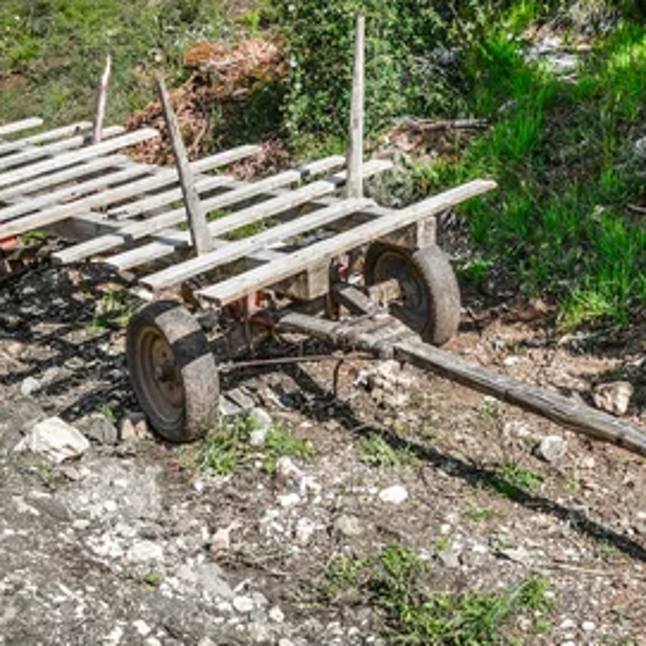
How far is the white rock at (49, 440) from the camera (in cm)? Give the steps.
Edge pixels: (27, 429), (88, 450)
Physical span ≈ 33.0 cm
Span in the image = √((88 - 27)² + (450 - 429)²) = 65 px
Focal length ≈ 990 px
Distance = focal length · physical span / span in the image = 990 · 33.0 / 65 = 502.6 cm
